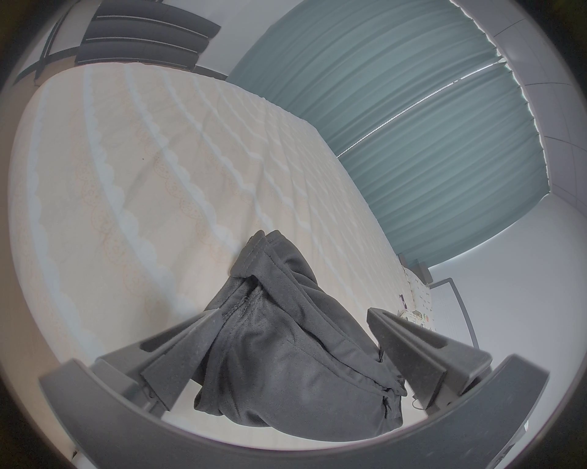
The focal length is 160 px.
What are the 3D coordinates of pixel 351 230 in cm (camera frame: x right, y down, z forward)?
(19.6, -1.2, 50.9)

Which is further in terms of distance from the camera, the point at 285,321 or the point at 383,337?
the point at 285,321

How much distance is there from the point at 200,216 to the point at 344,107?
1.735 meters

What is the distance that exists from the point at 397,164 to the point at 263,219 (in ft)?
5.347

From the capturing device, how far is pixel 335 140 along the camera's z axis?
1.423 meters

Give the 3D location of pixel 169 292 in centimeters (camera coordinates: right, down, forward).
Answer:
(-9.7, 4.6, 10.2)

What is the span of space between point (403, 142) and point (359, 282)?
5.006ft

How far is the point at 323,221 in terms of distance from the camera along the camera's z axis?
0.365 m

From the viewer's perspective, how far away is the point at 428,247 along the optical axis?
152.2 centimetres

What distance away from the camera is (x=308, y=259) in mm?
258

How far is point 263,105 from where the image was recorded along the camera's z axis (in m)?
0.476

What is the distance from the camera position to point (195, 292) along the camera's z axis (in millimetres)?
118

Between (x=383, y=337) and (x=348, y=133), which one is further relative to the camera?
(x=348, y=133)

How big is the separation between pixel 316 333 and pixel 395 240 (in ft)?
6.170

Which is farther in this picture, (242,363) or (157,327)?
(242,363)

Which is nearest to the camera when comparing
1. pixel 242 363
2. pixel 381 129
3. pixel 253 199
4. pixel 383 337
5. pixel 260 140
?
pixel 383 337

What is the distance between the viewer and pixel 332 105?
49.90 inches

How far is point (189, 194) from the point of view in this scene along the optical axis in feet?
0.488

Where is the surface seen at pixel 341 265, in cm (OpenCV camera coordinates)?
(10.8, 6.9, 34.2)

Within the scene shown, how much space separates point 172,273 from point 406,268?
5.802 ft

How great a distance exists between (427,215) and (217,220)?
76.52 inches

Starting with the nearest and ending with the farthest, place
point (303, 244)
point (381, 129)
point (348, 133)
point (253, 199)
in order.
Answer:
point (253, 199) → point (303, 244) → point (381, 129) → point (348, 133)

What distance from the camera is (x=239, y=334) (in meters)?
0.119
